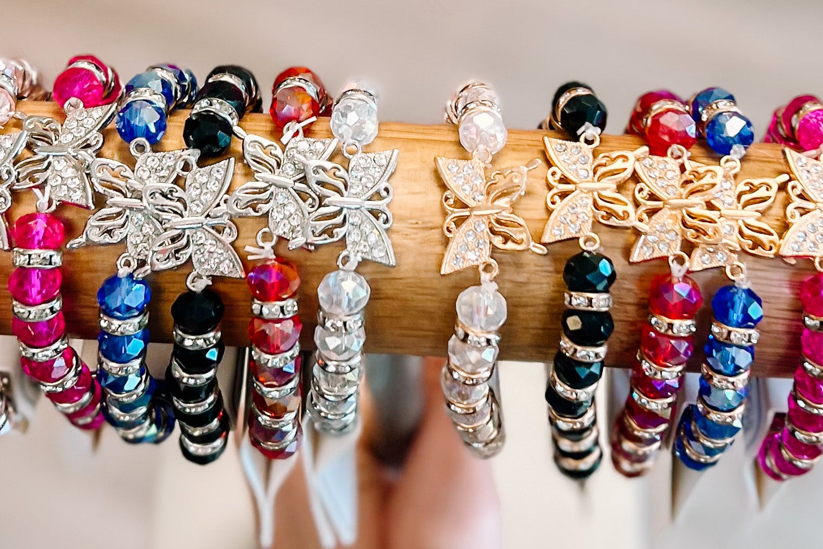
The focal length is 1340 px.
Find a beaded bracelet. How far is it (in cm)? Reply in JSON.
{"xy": [583, 270], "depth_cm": 24.8}
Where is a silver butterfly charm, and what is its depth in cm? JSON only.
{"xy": [139, 204], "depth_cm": 24.9}
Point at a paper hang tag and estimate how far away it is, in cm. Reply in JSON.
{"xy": [331, 483], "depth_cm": 32.1}
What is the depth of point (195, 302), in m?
0.250
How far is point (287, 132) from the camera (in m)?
0.252
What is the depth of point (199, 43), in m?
0.661
